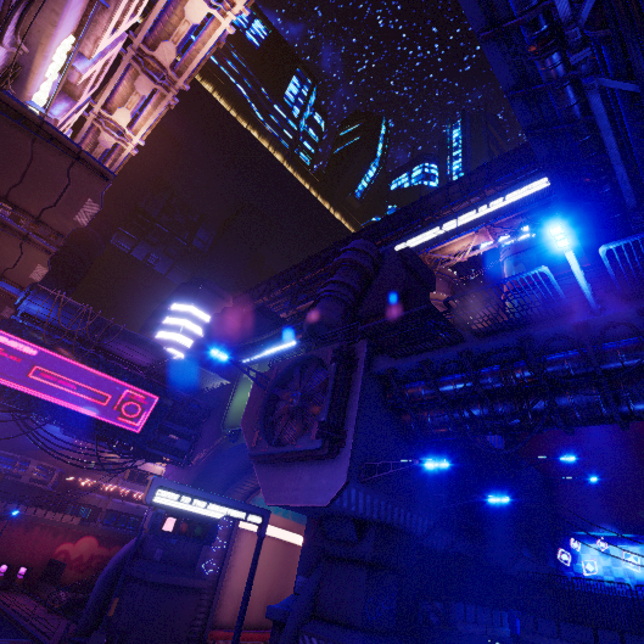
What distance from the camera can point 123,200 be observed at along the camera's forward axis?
77261 mm

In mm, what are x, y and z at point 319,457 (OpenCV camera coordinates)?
(-34, 4680, 13652)

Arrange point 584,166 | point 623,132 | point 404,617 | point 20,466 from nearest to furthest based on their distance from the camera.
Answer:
point 623,132 → point 584,166 → point 404,617 → point 20,466

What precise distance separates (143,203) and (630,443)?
86674 millimetres

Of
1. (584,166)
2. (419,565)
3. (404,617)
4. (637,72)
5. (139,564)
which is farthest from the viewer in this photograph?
(139,564)

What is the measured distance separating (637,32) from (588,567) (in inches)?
1082

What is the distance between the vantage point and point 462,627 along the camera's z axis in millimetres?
15569

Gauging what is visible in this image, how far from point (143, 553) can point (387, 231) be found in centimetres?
4442

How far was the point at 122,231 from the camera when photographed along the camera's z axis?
81.4 m

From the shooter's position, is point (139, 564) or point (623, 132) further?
point (139, 564)

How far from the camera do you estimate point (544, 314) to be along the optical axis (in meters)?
11.1

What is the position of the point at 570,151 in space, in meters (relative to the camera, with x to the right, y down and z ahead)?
(8.61, -5.90, 12.78)

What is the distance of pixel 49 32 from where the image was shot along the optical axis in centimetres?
1146

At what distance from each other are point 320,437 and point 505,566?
15.2 metres

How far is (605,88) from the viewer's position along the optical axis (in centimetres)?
972

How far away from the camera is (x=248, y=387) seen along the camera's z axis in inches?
1148

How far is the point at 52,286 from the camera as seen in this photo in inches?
2335

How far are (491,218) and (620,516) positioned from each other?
29554 mm

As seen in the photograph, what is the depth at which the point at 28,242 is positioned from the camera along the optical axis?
13.1m

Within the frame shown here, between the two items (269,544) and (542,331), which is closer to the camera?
(542,331)

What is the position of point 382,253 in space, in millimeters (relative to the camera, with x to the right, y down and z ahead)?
(4619, -5088, 28662)

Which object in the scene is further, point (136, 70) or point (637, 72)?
point (136, 70)

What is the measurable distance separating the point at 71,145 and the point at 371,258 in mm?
19280
